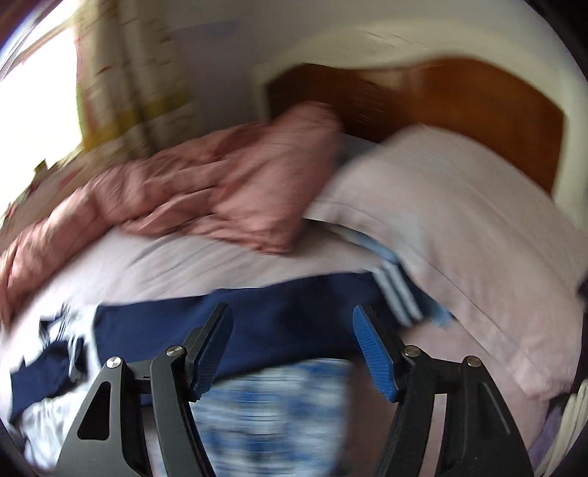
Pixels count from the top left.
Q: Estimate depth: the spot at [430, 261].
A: Approximately 253 millimetres.
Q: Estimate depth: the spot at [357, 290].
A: Approximately 305 millimetres.
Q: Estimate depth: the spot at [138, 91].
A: Approximately 596 millimetres.
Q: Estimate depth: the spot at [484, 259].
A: Approximately 197 millimetres.
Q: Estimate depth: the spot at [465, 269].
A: Approximately 217 millimetres.
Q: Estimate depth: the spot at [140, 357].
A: Approximately 277 millimetres.
